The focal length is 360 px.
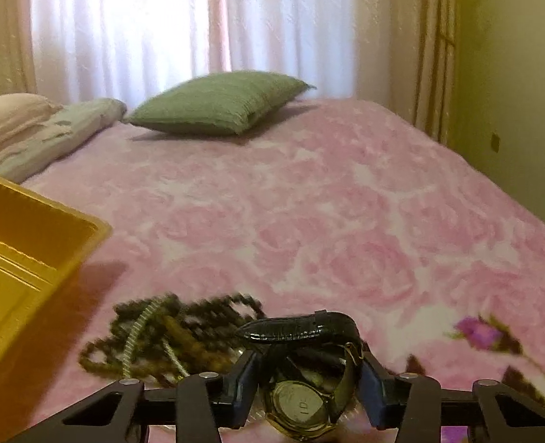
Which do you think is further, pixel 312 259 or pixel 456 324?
pixel 312 259

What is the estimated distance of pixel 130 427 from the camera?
0.064 m

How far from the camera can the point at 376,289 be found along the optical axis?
297 mm

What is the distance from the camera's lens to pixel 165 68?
187.5cm

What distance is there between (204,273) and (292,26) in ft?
5.908

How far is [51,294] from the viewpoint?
9.89 inches

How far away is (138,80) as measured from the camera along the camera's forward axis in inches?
75.07

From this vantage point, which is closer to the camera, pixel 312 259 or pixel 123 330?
pixel 123 330

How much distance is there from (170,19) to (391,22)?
3.982ft

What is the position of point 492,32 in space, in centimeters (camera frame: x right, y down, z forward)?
(124.1, -118.6, 163.9)

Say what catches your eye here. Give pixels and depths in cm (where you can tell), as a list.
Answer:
- wristwatch (303, 404)
- silver chain (174, 359)
- pink rose bedspread (356, 228): 40.0 cm
- green cushion (221, 101): 88.9 cm

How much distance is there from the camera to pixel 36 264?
1.120 feet

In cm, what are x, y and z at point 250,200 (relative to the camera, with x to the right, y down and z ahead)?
(-3.1, -3.0, 51.2)

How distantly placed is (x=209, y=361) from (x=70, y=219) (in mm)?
240

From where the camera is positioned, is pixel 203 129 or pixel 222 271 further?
pixel 203 129

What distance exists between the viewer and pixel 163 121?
958mm

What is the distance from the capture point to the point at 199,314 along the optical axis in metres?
0.246

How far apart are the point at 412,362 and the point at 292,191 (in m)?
0.342
